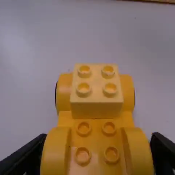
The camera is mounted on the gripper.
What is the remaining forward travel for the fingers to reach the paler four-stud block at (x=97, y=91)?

11 millimeters

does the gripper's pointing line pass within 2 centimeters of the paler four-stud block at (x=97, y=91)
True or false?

False

